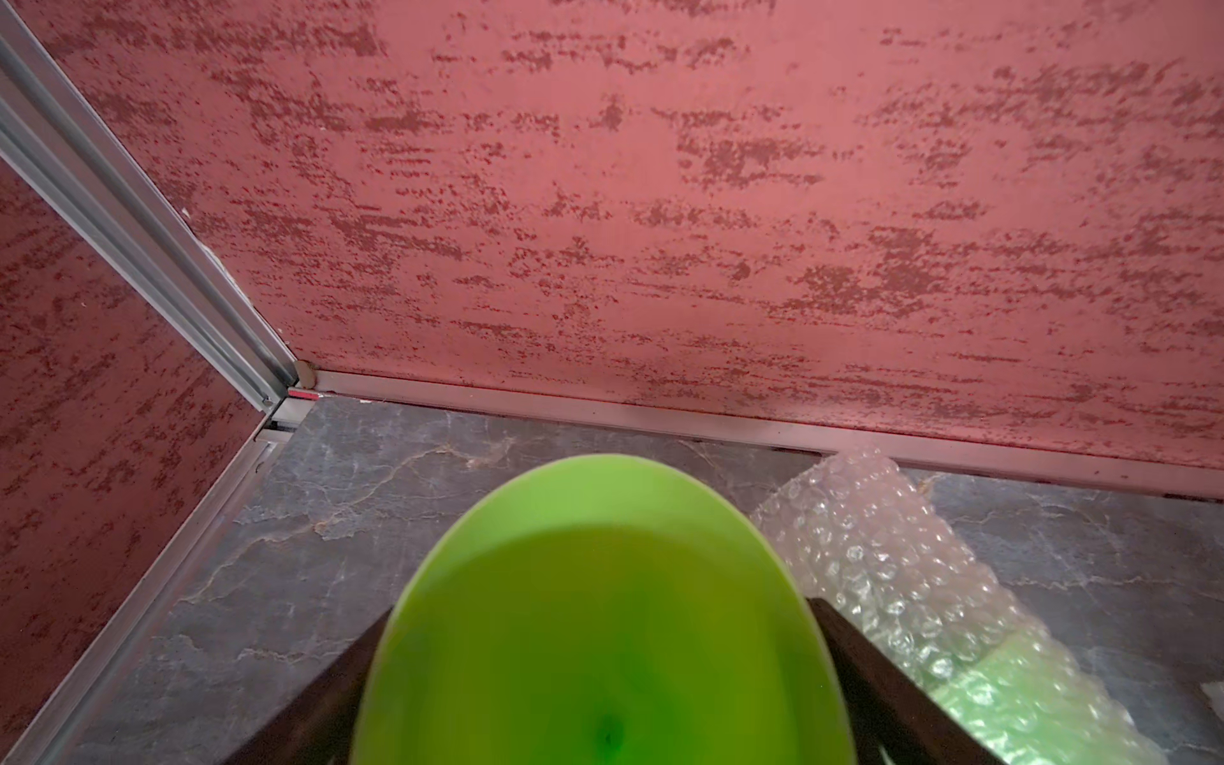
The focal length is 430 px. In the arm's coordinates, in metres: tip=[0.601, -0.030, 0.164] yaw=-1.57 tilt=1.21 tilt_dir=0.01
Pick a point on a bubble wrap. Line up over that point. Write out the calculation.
Bubble wrap: pixel (860, 537)
Spot straight below the gripper: (617, 715)
Gap right in the image ≈ 0.092 m
Gap up in the image ≈ 0.039 m
Image right, in the arm's axes = (cos(yaw), sin(yaw)) = (cos(-1.57), sin(-1.57)) = (0.001, -1.000)
Image up, in the arm's axes = (-sin(yaw), cos(yaw)) = (1.000, 0.001)
Move = gap right · image right + gap up · image up = 0.092 · (0.001, -1.000) + 0.039 · (1.000, 0.001) = (0.039, -0.092) m
New position = tip + move = (0.601, -0.030) + (0.039, -0.092) = (0.640, -0.122) m
Length of the move = √(0.039² + (-0.092)²) = 0.100 m
Already lined up (within 0.02 m)? 0.100 ≥ 0.02, so no
